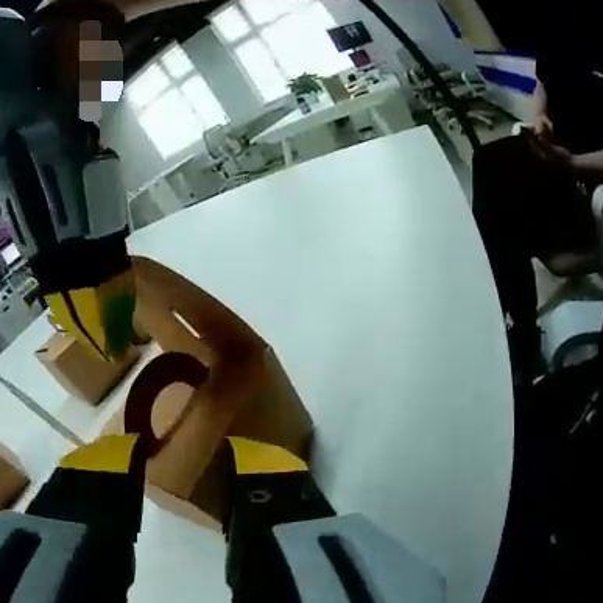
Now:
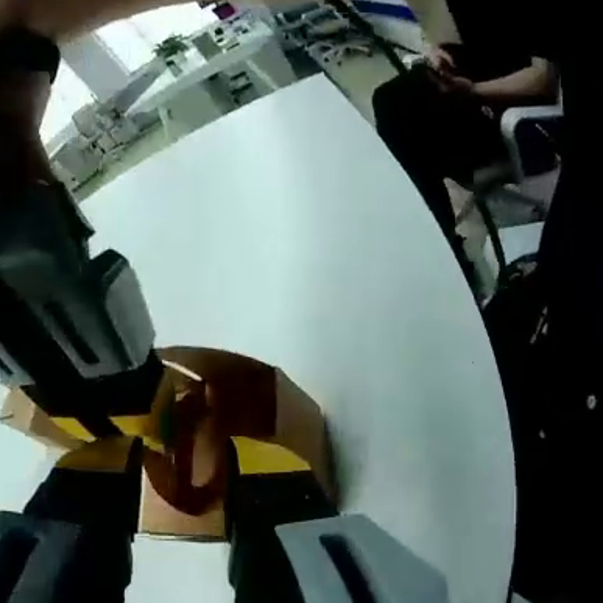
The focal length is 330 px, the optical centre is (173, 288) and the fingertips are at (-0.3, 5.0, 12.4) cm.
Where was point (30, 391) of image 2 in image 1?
[34, 261]
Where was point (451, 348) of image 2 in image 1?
[472, 410]
